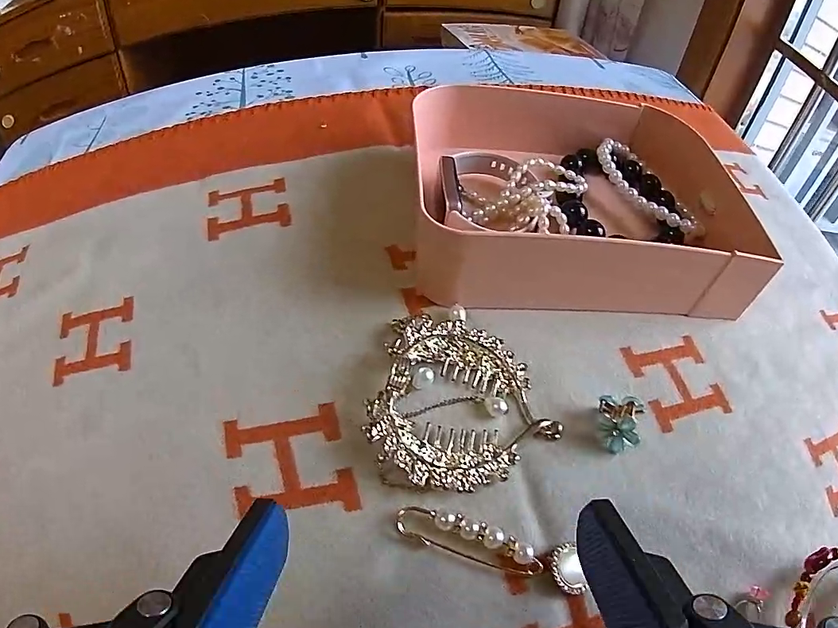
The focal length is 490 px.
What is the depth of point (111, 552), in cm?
15.0
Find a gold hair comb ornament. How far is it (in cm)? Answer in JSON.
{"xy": [436, 455], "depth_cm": 17.7}
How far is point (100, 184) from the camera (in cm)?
24.8
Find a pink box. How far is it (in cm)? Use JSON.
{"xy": [467, 265], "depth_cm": 18.9}
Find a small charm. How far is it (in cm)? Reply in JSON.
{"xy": [617, 426], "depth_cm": 18.0}
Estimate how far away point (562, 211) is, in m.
0.235
